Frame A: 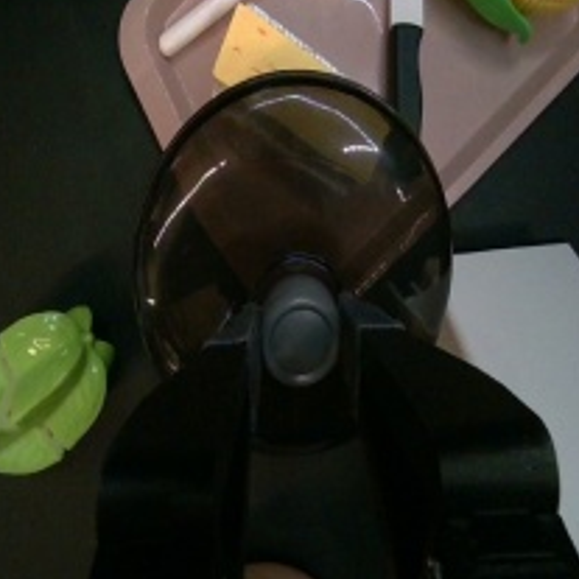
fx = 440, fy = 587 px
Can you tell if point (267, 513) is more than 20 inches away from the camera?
No
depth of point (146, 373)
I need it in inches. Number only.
10.0
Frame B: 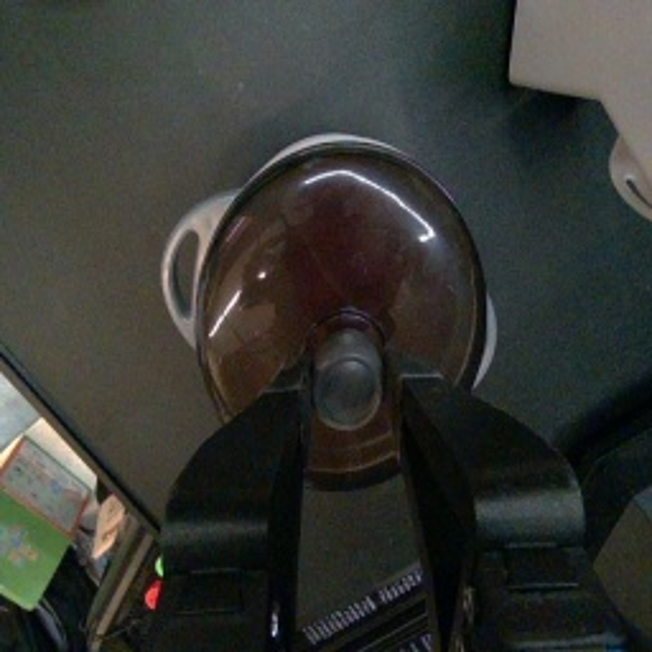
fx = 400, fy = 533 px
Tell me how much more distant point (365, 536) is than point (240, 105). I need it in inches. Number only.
3.9
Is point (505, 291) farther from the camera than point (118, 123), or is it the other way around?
point (505, 291)
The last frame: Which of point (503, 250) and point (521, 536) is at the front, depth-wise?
point (521, 536)
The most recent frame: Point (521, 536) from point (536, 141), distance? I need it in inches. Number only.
7.9
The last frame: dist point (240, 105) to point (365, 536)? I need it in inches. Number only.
9.6
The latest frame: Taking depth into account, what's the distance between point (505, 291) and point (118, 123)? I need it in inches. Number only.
9.2
